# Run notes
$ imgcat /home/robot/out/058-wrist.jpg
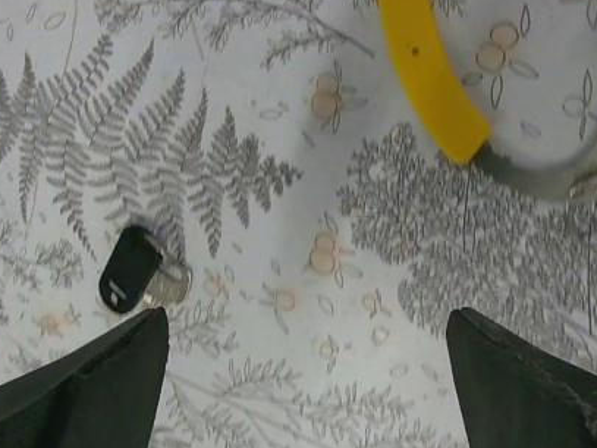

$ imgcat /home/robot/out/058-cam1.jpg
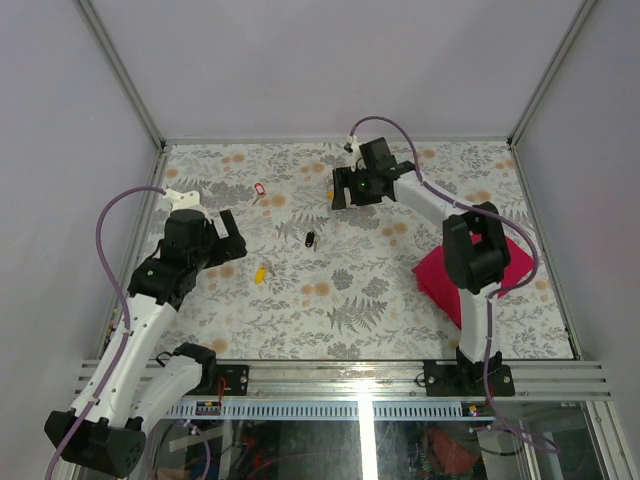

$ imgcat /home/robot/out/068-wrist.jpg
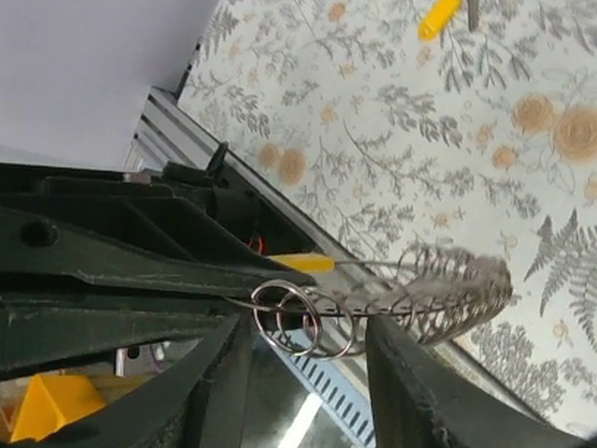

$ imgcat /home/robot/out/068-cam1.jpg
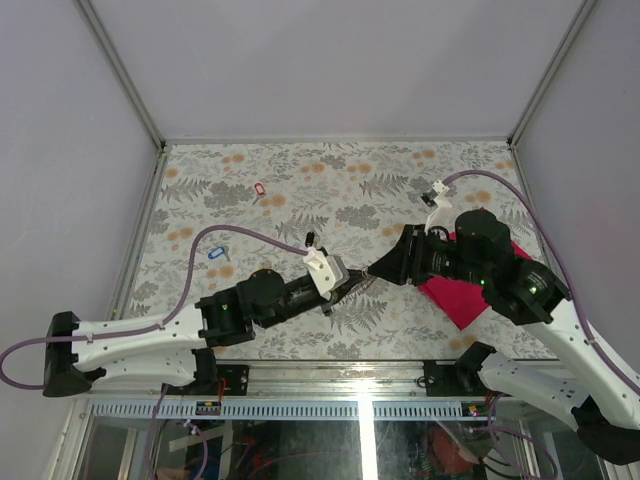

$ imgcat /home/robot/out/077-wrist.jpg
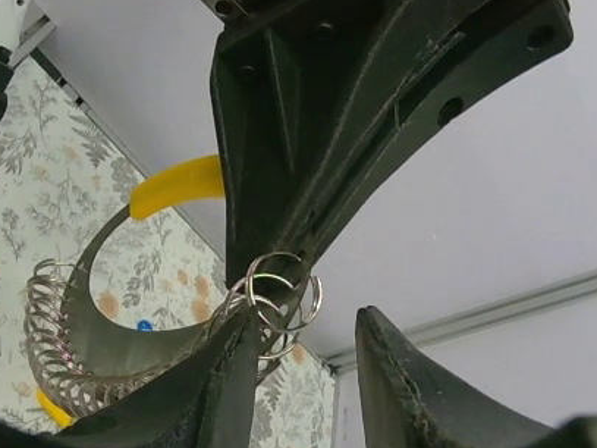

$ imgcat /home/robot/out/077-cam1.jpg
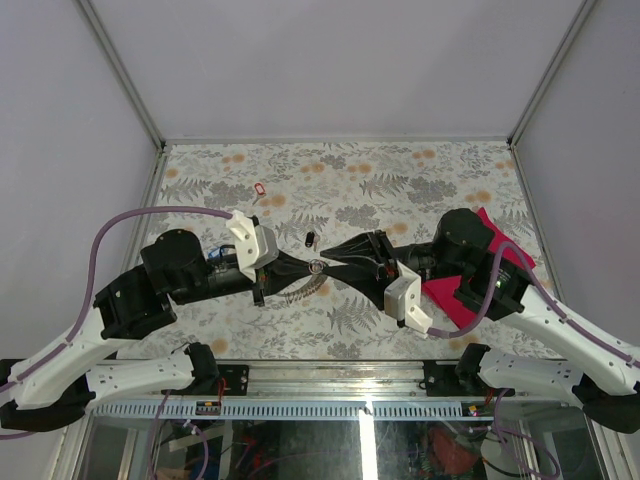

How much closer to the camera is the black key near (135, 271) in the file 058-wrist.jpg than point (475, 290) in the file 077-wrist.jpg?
68.8 centimeters
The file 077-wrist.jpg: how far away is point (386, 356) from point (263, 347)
5.2 centimeters
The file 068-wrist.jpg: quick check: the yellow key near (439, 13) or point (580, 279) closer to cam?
point (580, 279)
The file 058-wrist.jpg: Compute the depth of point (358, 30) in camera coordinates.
20.7 centimeters
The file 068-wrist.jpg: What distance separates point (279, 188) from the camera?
61.5 centimeters
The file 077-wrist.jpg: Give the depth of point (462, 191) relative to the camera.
82.1 centimeters
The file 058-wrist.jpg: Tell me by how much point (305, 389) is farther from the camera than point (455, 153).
4.2 centimeters
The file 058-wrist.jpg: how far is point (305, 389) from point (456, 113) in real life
12.6 centimeters
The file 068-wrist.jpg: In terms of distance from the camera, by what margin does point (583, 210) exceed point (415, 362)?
28.9 centimeters
